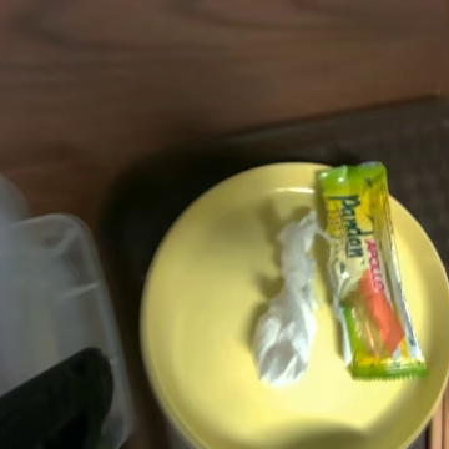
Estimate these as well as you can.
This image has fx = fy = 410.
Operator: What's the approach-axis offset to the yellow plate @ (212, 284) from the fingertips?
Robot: 13.6 cm
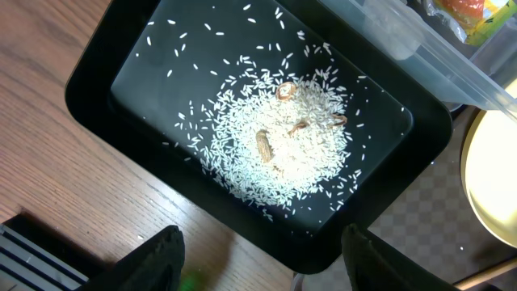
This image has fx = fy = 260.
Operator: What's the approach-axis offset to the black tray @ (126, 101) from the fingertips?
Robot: 17.0 cm
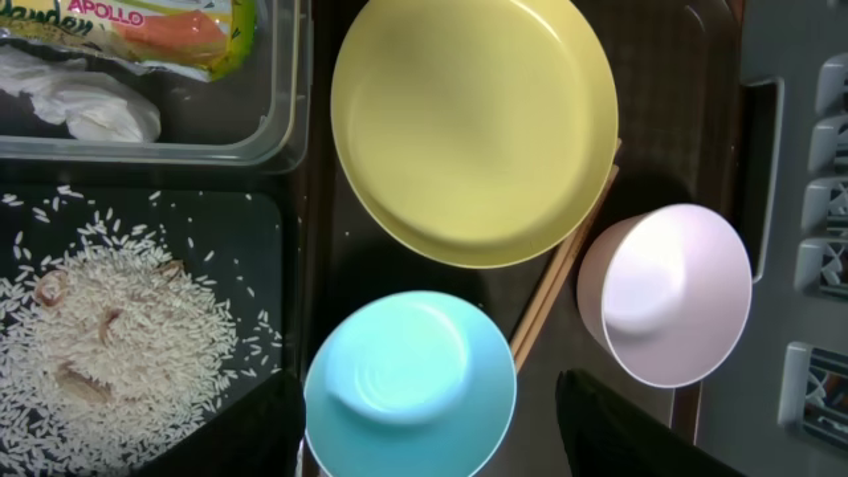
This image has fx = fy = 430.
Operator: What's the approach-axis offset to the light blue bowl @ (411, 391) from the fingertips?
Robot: 13.7 cm
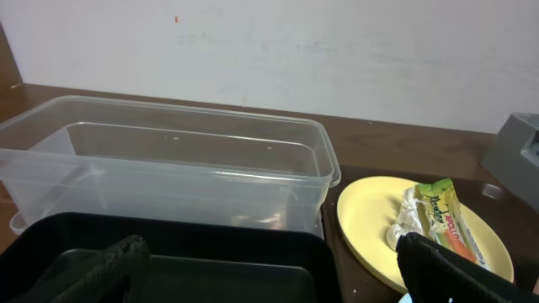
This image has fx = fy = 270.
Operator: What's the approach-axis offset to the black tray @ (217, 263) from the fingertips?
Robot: 12.2 cm
